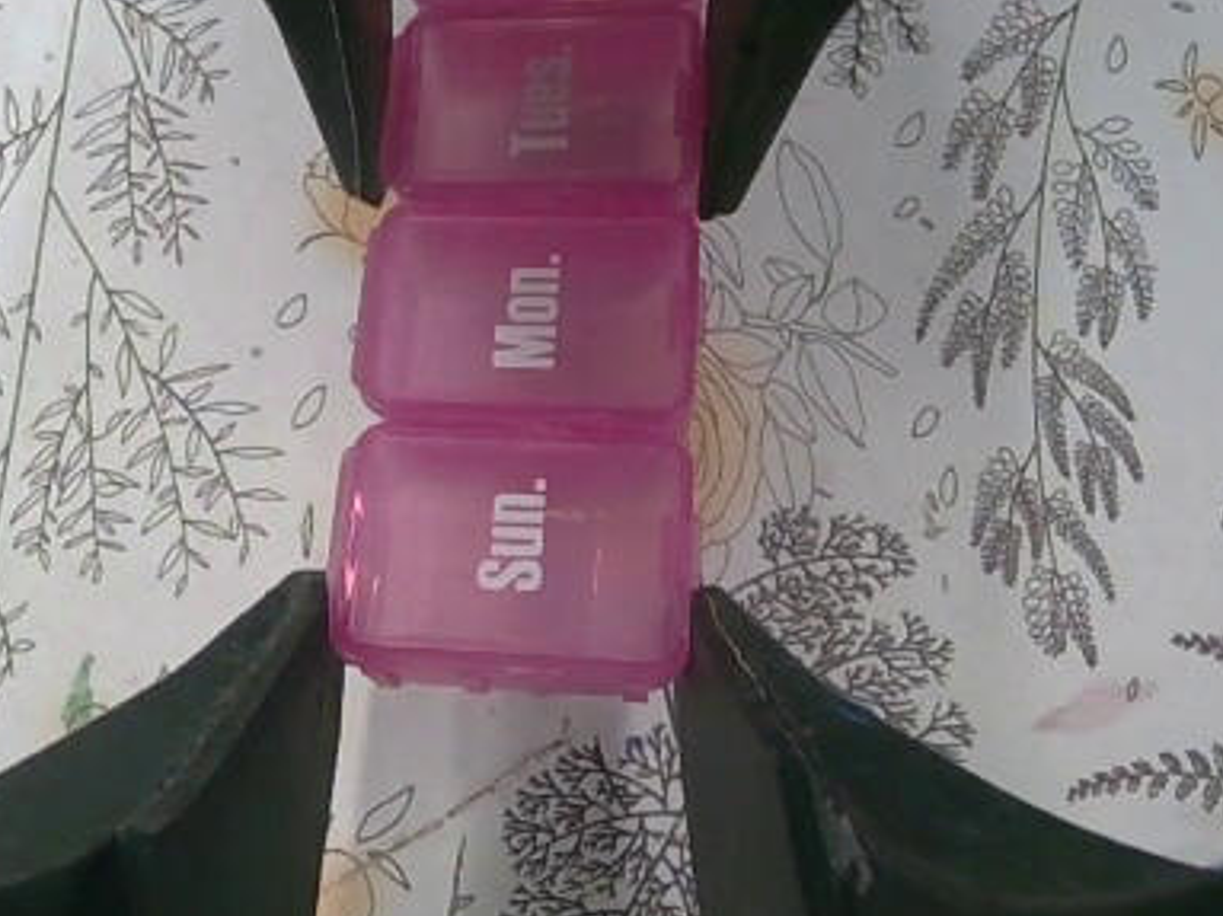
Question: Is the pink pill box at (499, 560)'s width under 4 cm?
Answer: Yes.

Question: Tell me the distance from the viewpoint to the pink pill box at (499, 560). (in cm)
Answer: 13.4

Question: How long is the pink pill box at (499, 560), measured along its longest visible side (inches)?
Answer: 1.5

